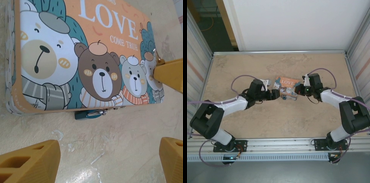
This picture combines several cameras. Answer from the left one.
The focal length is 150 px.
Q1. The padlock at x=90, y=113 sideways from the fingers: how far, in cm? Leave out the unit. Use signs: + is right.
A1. -2.0

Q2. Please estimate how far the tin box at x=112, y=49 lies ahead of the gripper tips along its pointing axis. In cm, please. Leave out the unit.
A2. 8.2

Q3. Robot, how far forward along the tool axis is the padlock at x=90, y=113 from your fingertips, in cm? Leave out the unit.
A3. 6.9

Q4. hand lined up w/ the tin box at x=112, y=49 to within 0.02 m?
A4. No.

